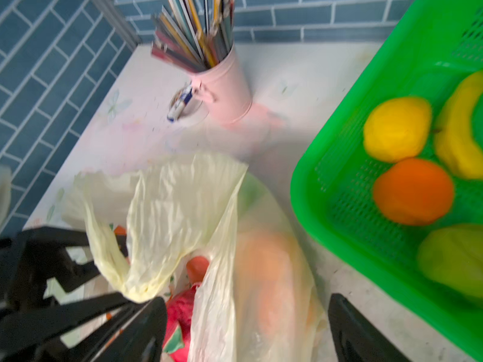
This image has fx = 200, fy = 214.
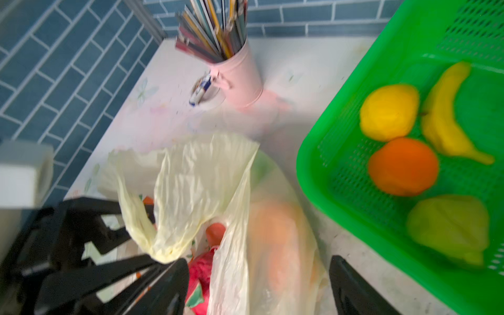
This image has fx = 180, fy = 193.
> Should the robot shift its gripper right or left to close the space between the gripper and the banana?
right
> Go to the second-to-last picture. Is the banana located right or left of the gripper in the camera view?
right
